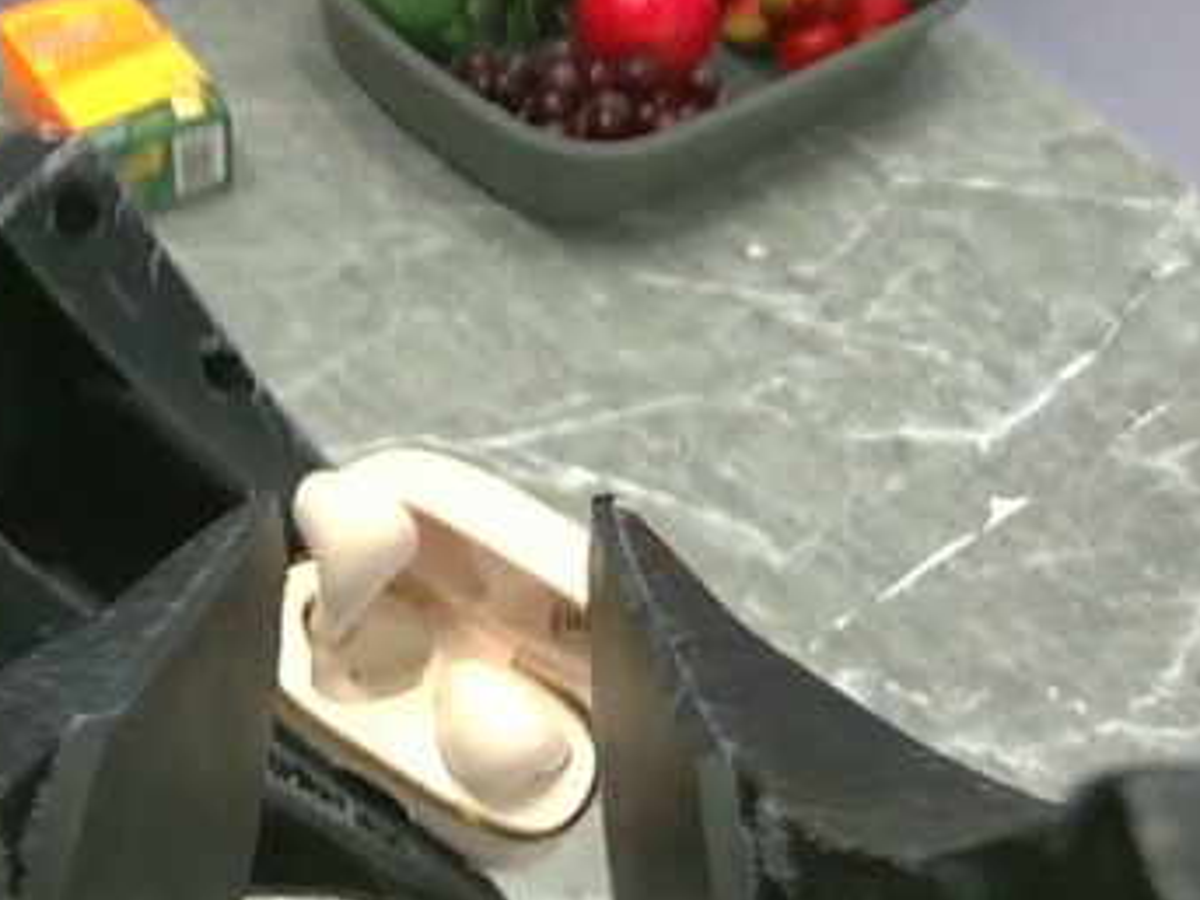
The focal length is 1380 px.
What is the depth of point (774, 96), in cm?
67.6
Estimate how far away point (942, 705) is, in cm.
52.7
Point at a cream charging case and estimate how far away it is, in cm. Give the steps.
Position in the image: (446, 695)
Edges: (439, 457), (439, 835)
Span in the image = 835 − 457 = 378 px
Real span ≈ 5.2 cm
Depth = focal length × real span ÷ span in the image = 1380 × 5.2 ÷ 378 = 19.0 cm
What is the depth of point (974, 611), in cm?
55.9
